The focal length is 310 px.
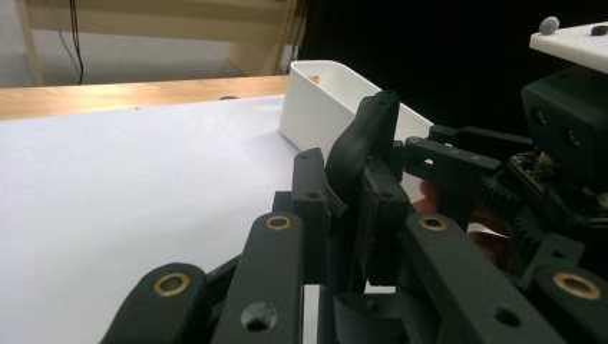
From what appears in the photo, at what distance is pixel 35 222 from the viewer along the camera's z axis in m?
0.23

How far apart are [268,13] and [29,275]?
5.780ft

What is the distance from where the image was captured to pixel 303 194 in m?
0.08

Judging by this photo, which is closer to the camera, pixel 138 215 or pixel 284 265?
pixel 284 265

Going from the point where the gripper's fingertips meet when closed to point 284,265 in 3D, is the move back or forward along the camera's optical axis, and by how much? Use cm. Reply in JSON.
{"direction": "back", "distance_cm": 5.4}

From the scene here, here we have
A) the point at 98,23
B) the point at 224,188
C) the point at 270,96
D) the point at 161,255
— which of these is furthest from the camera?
the point at 98,23

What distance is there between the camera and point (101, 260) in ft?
0.74

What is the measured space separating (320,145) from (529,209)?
25.8 centimetres

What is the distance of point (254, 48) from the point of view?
1987mm

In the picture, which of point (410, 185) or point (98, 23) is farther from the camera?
point (98, 23)

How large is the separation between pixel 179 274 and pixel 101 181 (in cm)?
27.1

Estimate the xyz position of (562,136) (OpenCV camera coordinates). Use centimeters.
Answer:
(10.1, -1.3, 11.9)

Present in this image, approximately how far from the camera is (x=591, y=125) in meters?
0.10

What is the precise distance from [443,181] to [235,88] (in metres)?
0.45

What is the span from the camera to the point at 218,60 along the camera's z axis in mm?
2257

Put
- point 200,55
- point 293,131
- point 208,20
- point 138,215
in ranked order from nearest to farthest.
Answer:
point 138,215
point 293,131
point 208,20
point 200,55

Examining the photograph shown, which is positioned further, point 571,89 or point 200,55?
point 200,55

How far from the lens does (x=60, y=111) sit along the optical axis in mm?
367

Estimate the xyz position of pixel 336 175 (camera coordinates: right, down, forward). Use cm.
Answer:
(1.0, 0.1, 9.3)

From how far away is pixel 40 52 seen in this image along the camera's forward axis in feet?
5.04

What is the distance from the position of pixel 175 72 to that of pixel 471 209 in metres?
2.09

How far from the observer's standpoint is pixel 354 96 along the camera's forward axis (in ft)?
1.38

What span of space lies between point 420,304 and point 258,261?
0.124 ft

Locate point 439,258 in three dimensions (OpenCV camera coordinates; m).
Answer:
(0.026, 0.017, 0.059)

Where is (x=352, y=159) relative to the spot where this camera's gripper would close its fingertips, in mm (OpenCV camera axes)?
(4, -10, -20)

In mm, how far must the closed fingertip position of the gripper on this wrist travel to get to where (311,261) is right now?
37

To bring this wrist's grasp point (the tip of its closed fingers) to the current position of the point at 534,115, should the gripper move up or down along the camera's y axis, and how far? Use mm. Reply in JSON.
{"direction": "up", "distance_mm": 31}
